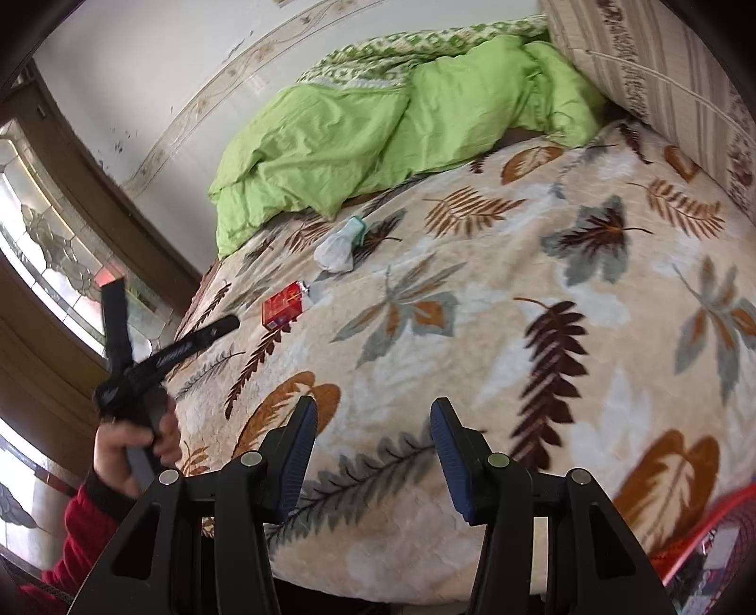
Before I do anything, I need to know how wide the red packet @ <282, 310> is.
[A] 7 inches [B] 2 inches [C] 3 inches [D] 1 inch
[C] 3 inches
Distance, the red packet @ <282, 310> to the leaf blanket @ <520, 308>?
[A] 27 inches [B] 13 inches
[B] 13 inches
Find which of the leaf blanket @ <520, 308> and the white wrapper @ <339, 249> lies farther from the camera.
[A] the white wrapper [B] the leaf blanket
[A] the white wrapper
